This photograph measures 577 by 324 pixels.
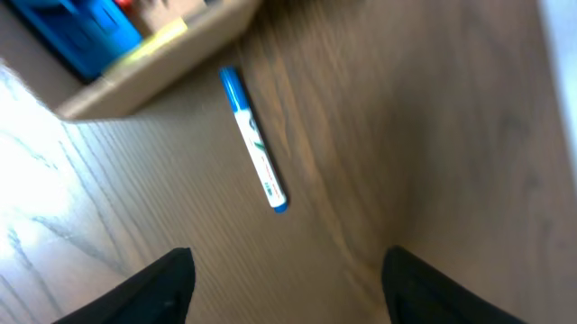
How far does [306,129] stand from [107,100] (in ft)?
0.56

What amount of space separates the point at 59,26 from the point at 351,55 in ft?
0.78

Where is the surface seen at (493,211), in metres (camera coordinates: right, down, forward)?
(0.261, 0.065, 0.364)

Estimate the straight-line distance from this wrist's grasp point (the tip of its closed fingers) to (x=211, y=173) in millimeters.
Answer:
187

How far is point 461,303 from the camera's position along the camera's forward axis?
0.06 m

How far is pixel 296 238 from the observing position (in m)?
0.30

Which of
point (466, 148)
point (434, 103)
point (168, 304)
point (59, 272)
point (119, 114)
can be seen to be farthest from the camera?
point (466, 148)

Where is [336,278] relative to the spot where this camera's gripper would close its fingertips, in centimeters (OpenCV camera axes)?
(5.6, 9.4, 22.4)

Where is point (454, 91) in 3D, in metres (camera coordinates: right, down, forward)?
(0.188, -0.077, 0.323)

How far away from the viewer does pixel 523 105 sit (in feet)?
1.15

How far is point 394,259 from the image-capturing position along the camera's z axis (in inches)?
3.37

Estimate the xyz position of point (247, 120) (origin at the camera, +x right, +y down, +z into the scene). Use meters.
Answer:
(-0.033, -0.035, 0.255)

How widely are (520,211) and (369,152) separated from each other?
24.0 cm

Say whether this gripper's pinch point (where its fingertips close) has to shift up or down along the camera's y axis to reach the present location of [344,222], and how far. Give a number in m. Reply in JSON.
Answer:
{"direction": "down", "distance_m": 0.031}

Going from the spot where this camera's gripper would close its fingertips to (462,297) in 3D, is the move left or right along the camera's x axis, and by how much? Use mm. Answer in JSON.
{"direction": "right", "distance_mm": 39}

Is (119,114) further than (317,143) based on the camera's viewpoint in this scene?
No

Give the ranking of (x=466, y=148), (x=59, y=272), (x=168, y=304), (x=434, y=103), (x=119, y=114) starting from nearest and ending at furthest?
(x=168, y=304), (x=119, y=114), (x=59, y=272), (x=434, y=103), (x=466, y=148)

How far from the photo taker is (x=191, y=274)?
96 mm

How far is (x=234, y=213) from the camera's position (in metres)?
0.28

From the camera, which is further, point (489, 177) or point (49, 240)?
point (489, 177)

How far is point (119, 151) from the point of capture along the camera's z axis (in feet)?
0.81

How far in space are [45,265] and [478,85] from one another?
46.4 centimetres

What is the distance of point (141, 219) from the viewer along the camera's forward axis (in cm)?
25.8

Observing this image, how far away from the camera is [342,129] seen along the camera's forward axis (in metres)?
0.29

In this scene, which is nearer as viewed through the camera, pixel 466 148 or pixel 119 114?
pixel 119 114

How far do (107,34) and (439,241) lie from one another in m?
0.39

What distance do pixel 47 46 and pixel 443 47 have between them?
14.05 inches
